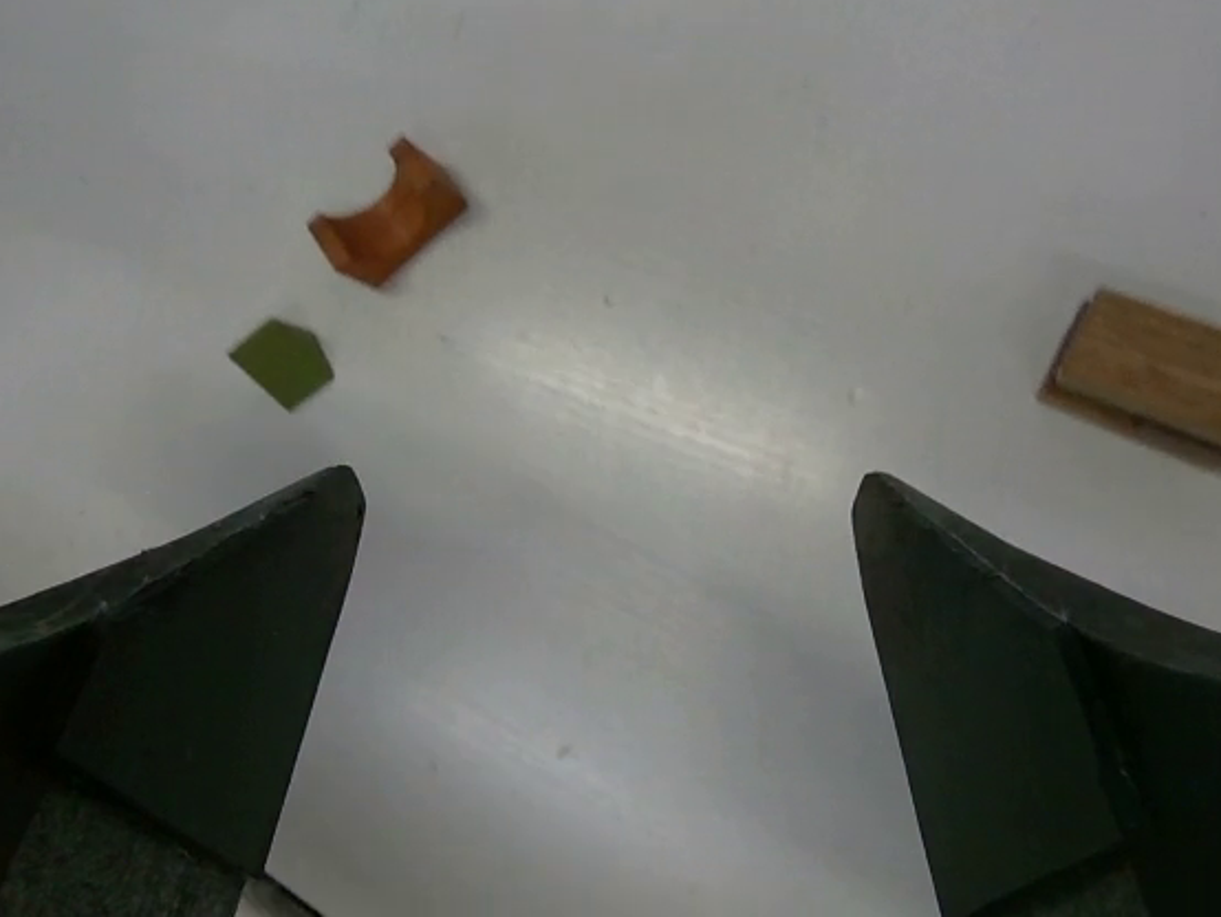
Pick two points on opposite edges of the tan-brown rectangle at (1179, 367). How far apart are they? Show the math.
Actual span ≈ 3.4 cm
Opposite edges: (1159, 429), (1196, 318)
Span in the image = √((1196 - 1159)² + (429 - 318)²) = 117 px
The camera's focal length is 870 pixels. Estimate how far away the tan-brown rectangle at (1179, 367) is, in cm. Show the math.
Depth = focal length · actual span / span in the image = 870 · 3.4 / 117 = 25.3 cm
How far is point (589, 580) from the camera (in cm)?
34.3
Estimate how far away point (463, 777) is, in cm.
34.4
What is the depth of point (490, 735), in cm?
34.4
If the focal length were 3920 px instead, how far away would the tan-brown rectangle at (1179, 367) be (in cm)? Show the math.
Depth = focal length · actual span / span in the image = 3920 · 3.4 / 117 = 113.9 cm
